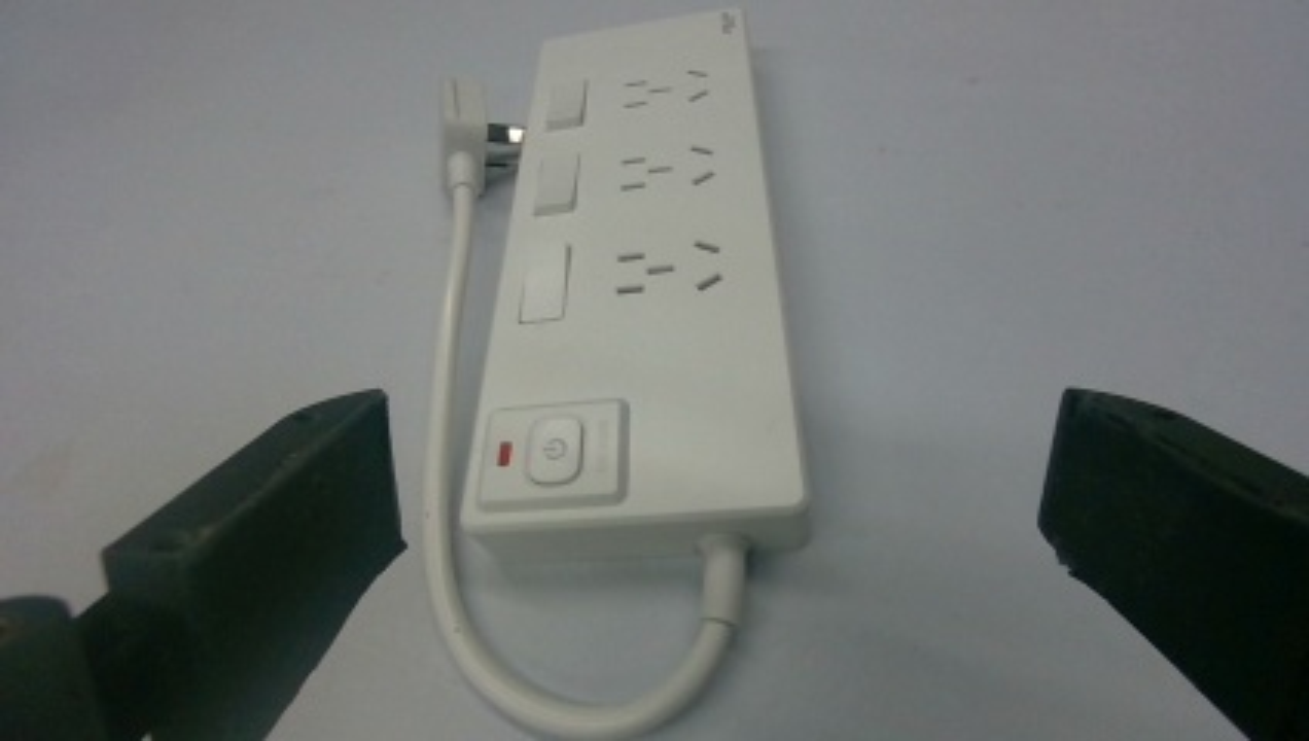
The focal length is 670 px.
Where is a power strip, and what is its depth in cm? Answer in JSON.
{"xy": [637, 446], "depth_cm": 16.9}
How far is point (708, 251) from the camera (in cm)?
20.0
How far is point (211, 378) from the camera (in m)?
0.24
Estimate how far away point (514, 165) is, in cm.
26.9
